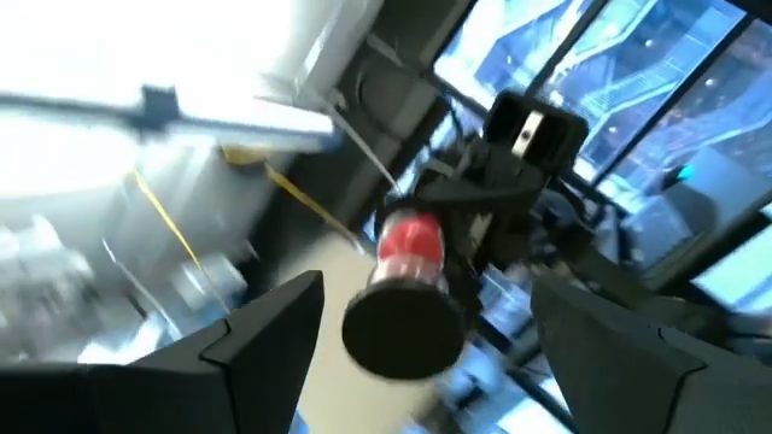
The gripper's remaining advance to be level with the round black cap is 0.9 inches.
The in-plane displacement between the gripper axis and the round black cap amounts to 0.2 inches to the left and 1.0 inches down.
